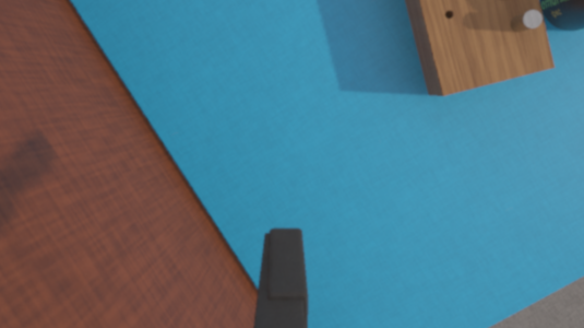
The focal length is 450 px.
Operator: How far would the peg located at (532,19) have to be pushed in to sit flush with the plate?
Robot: roughly 2.1 centimeters
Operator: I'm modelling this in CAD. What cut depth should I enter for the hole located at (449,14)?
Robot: roughly 1.2 centimeters
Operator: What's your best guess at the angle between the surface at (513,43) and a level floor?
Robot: roughly 0°
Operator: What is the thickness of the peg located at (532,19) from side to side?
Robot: roughly 1.2 centimeters
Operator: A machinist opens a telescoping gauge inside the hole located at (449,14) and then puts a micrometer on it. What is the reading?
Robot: roughly 0.6 centimeters
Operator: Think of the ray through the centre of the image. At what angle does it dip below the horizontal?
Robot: roughly 79°
